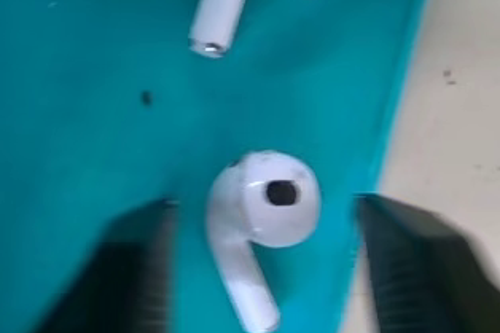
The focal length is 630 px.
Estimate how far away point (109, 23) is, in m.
0.101
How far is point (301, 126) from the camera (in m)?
0.114
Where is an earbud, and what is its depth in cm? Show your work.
Position in the image: (265, 198)
Edges: (229, 297), (283, 155)
Size in pixels = sqrt((283 - 229)**2 + (297 - 155)**2) = 152 px
True size ~ 2.7 cm
Depth = focal length * true size / size in pixels = 630 * 2.7 / 152 = 11.2 cm
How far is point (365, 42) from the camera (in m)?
0.114
